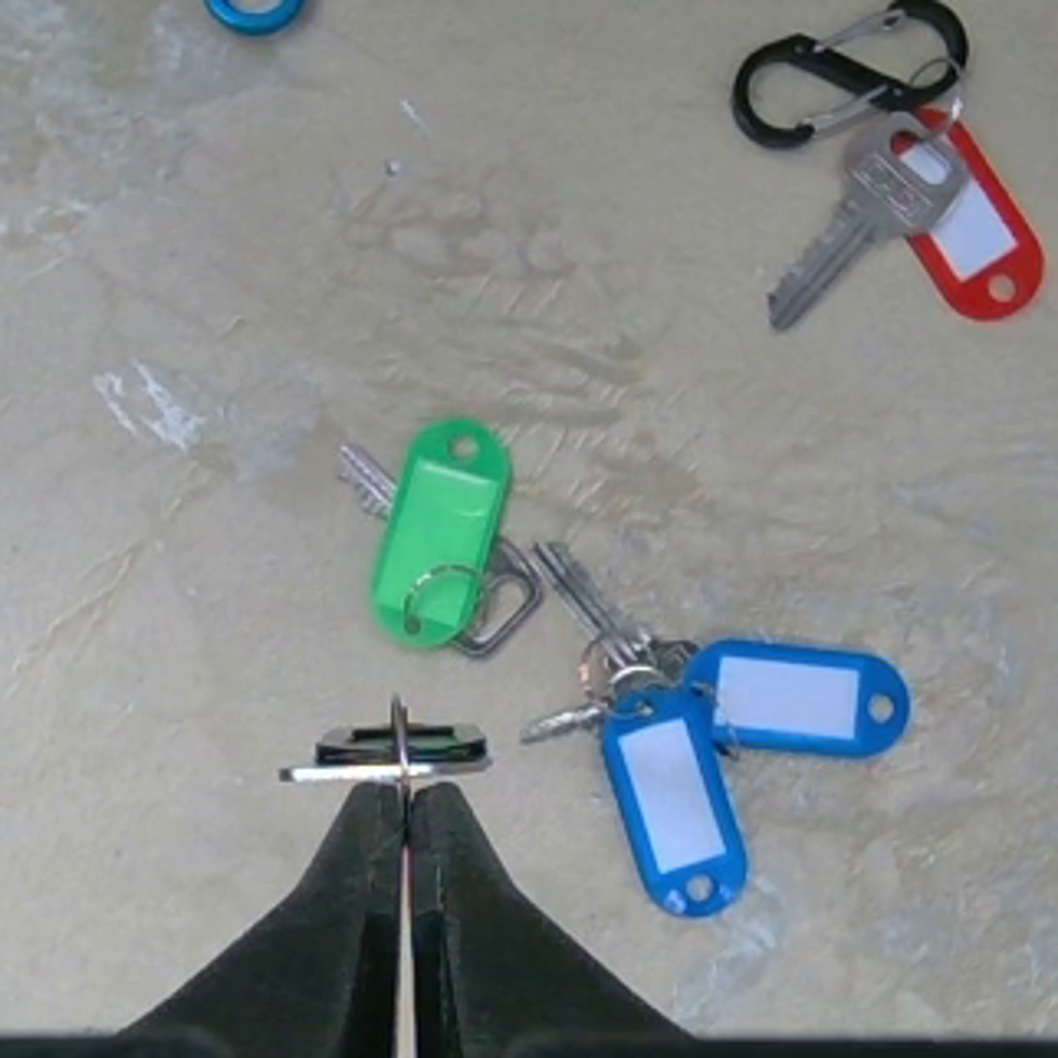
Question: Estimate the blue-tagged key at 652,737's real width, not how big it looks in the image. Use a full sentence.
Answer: Width-wise, the blue-tagged key at 652,737 comes in at 22 millimeters.

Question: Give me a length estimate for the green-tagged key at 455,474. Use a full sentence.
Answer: The longest side of the green-tagged key at 455,474 is approximately 48 millimeters.

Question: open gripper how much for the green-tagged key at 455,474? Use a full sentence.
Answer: To grasp the green-tagged key at 455,474, the gripper must open about 22 millimeters.

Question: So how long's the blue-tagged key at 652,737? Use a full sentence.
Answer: The length of the blue-tagged key at 652,737 is about 48 millimeters.

